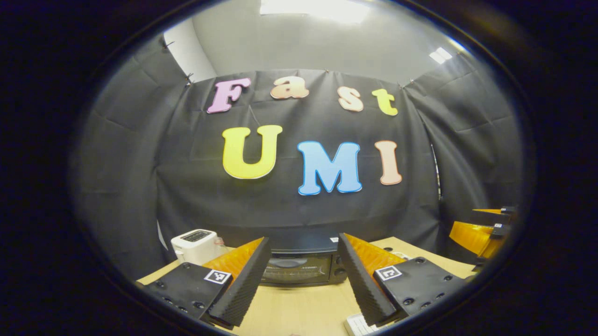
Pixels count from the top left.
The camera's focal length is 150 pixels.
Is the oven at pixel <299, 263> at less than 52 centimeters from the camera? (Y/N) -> Y
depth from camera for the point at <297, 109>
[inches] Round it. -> 33 inches
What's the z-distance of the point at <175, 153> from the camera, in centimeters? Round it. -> 70 centimeters
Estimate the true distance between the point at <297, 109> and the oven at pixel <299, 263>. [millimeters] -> 876 millimeters
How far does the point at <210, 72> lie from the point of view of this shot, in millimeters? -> 1362 millimeters
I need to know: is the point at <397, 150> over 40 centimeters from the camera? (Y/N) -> Y
